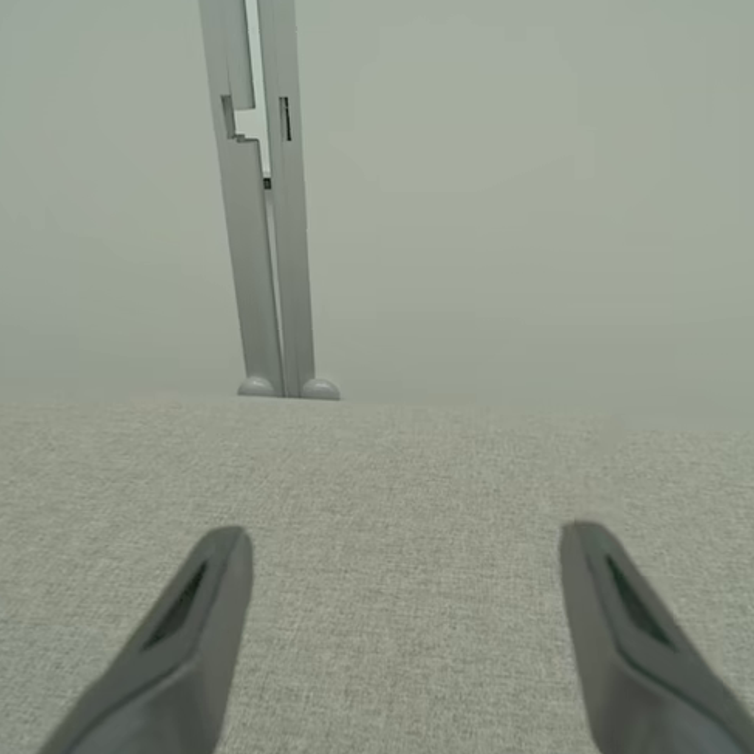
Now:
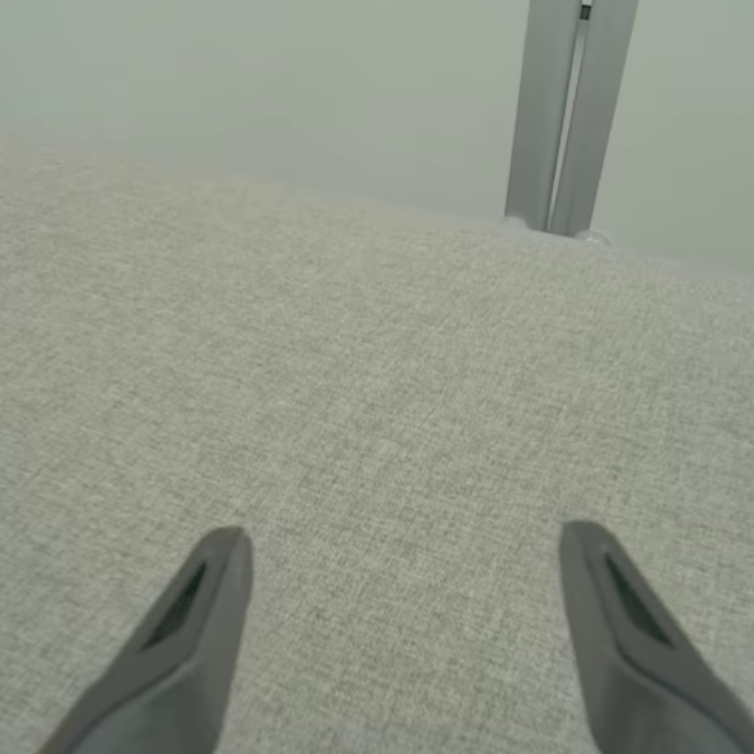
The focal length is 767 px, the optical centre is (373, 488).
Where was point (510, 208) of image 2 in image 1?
[250, 371]
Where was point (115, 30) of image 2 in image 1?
out of view
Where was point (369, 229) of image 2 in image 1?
[97, 418]
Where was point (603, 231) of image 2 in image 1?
[330, 379]
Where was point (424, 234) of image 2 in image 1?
[140, 415]
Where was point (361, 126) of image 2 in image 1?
[110, 324]
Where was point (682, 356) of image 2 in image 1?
[305, 469]
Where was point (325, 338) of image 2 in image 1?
[62, 500]
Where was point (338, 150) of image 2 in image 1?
[94, 346]
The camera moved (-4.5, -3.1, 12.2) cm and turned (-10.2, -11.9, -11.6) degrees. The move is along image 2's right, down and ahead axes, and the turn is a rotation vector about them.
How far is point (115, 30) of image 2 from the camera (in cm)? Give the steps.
Match in image 1: out of view, so can't triangulate
Depth by eye ~ 68.3 cm
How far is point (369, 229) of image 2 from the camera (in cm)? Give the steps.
Match in image 1: (97, 418)
Lens distortion: small
Without the rotation = (97, 418) rotated by (10.2, 11.9, 11.6) degrees = (292, 246)
Disparity in x = 292 - 369 = -77 px
Pixels from centre = 292 - 373 = -81 px
Depth = (focal length * move right - pixels from centre * move ahead) / disparity = (767 * (-4.5) - (-81) * 12.2) / (-77) = (-3451.5 - (-988.2)) / (-77) = -2463.3 / (-77) = 32.0 cm
